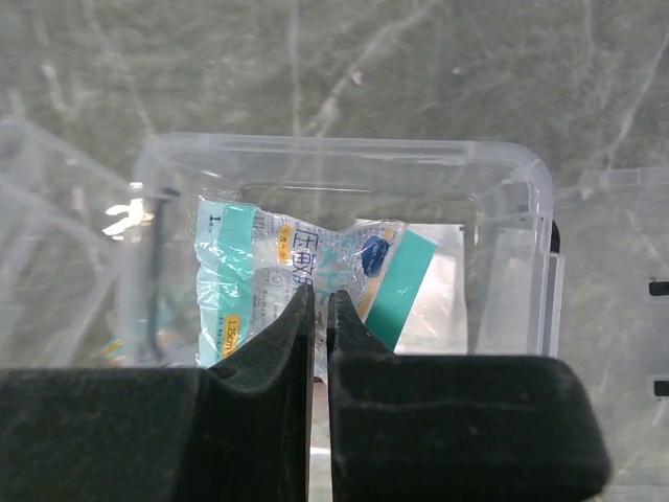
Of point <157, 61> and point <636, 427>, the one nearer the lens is point <636, 427>.
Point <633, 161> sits 29.9cm from the camera.
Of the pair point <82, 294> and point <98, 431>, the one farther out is point <82, 294>.
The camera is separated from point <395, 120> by 32.1cm.
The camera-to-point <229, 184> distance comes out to 33.7cm.
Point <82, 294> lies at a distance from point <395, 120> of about 30.7cm.
